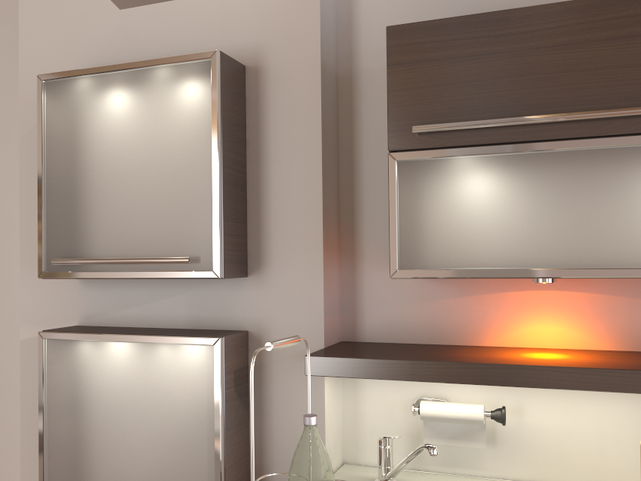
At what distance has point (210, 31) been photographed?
1.93 m

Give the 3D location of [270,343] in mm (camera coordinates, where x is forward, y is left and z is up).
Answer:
(1124, 85, -174)

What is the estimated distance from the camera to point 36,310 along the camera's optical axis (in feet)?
6.96

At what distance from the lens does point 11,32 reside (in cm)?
237

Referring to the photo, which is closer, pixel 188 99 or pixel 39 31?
pixel 188 99

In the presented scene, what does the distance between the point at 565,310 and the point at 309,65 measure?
94 cm

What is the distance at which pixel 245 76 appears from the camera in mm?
1887

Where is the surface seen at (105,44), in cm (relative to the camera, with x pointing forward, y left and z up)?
(205, 67, 61)

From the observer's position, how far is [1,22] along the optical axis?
2.39m

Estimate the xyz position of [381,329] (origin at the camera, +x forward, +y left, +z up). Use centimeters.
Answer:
(189, -17, -25)

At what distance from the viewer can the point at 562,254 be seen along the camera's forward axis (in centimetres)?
145

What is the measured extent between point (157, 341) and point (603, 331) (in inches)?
45.6

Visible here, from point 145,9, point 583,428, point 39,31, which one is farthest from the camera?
point 39,31

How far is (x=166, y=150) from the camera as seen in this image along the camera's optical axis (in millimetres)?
1785

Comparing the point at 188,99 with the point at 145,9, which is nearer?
the point at 188,99

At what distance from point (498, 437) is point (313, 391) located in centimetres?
51

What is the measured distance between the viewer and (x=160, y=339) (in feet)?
5.81

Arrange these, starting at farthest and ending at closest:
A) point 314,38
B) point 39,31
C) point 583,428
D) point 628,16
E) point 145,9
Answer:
point 39,31 → point 145,9 → point 314,38 → point 583,428 → point 628,16

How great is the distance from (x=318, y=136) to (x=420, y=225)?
16.9 inches

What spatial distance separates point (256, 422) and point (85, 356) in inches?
20.3

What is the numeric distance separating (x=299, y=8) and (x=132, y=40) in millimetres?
549

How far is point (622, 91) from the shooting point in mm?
1409

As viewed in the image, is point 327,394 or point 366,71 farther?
point 366,71
